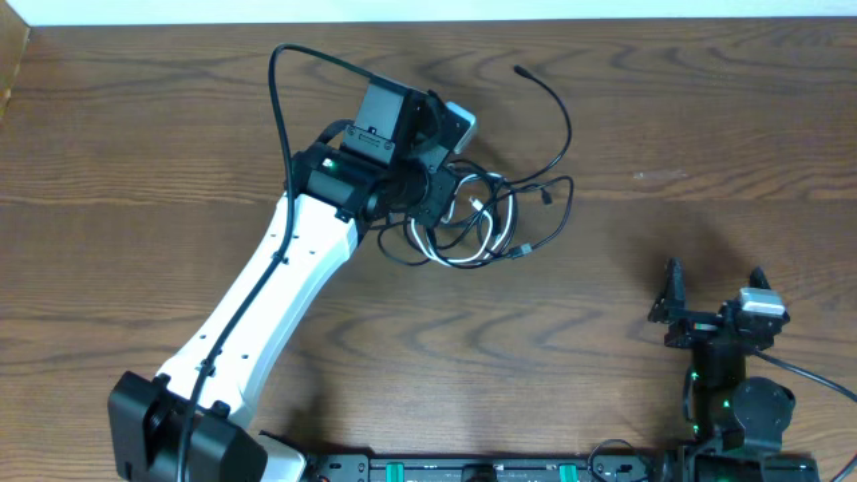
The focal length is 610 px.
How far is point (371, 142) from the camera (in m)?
0.553
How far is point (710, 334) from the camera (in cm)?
67.4
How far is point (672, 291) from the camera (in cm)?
69.9
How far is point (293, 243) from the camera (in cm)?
47.2
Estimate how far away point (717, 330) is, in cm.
67.5
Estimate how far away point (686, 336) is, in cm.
69.0
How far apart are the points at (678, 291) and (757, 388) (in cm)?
14.4
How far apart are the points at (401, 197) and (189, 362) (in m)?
0.267
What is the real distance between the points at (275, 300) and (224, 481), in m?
0.126
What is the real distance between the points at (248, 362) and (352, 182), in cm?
16.5
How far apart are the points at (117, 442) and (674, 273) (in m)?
0.594
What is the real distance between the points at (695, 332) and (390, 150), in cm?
39.7
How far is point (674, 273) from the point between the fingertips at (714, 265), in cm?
6.2
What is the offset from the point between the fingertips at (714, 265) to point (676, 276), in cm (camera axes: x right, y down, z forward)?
-5.6, 1.2, -2.5
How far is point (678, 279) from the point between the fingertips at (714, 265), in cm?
6.3
